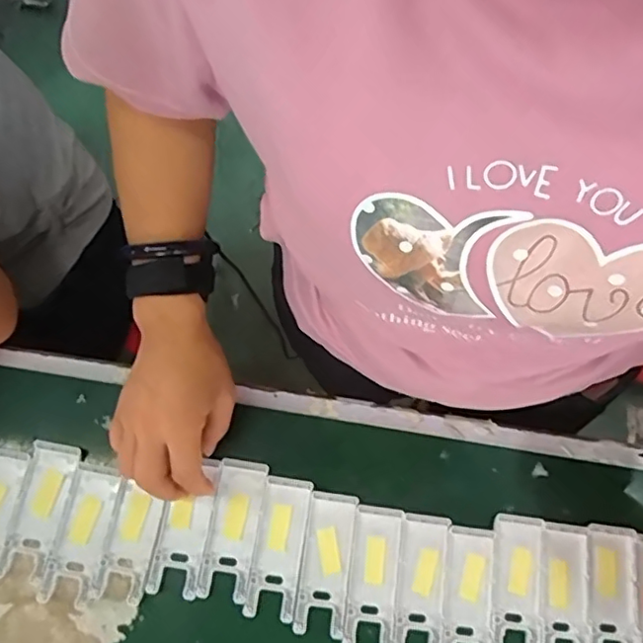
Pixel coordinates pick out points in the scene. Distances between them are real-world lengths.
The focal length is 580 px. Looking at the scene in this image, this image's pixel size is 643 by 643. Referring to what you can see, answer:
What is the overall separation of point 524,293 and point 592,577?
0.362 m

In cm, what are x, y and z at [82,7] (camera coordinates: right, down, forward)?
(-12.2, -16.0, 29.7)

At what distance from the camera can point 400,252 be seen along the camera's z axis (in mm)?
238

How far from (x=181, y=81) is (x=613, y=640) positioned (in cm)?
51.7

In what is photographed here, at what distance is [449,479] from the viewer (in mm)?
500

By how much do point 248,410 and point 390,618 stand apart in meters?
0.203

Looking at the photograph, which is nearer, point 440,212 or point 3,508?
point 440,212

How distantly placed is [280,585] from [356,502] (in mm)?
89

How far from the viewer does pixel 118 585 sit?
0.463 m

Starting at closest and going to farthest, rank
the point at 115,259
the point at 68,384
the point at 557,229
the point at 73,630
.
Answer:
the point at 557,229
the point at 73,630
the point at 68,384
the point at 115,259

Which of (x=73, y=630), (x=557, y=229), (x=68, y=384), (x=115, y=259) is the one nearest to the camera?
(x=557, y=229)

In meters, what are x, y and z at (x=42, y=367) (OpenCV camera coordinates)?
(-0.247, 0.041, 0.515)

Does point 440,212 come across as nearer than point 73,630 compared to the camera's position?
Yes

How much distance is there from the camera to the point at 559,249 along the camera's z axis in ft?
0.720

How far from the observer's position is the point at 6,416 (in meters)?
0.490

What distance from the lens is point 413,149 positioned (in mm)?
211

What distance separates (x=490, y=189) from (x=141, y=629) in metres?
0.428

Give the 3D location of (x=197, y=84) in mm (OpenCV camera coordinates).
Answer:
(-63, -121, 296)

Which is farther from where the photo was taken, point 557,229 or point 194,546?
point 194,546

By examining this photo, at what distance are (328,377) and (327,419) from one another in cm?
11.2

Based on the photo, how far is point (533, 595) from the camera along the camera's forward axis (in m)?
0.476

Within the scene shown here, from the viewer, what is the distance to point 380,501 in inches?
19.07

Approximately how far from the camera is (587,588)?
18.85 inches
